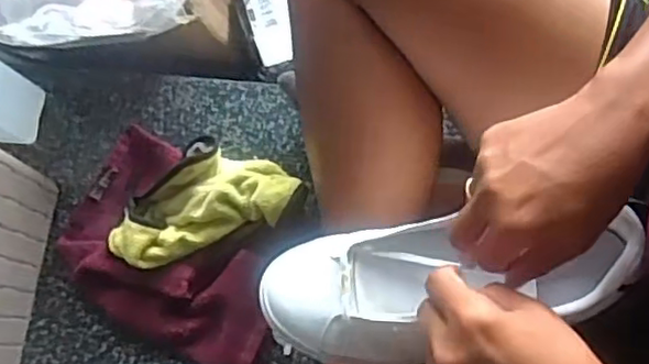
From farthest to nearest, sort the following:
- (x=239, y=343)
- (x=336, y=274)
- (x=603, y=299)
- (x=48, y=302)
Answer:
1. (x=48, y=302)
2. (x=239, y=343)
3. (x=336, y=274)
4. (x=603, y=299)

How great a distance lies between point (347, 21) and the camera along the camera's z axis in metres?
0.543

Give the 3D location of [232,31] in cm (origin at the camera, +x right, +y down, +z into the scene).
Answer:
(-10.9, -18.7, 87.7)

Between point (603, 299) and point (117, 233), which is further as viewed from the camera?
point (117, 233)

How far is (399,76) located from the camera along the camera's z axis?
55.8 cm

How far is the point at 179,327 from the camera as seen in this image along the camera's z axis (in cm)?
67.4

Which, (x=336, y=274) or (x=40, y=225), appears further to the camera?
(x=40, y=225)

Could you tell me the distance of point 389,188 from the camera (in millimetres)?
570

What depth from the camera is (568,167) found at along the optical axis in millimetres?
383

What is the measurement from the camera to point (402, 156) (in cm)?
56.9

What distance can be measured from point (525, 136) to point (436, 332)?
5.11 inches

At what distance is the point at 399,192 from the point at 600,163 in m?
0.216

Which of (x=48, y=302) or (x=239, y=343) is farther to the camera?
(x=48, y=302)

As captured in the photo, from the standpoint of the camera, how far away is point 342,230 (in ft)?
1.880

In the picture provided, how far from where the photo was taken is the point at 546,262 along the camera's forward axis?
422 millimetres

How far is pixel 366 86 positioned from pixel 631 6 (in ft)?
0.732

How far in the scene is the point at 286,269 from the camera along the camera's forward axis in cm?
53.4

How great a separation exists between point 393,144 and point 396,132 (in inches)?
0.41

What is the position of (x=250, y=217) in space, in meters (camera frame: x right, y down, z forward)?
(-0.067, 0.034, 0.673)

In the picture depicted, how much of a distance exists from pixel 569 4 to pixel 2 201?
510mm

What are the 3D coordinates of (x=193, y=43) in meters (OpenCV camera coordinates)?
(-0.155, -0.170, 0.873)

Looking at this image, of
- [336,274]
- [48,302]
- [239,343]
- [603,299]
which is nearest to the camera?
[603,299]

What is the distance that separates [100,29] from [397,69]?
0.271 metres
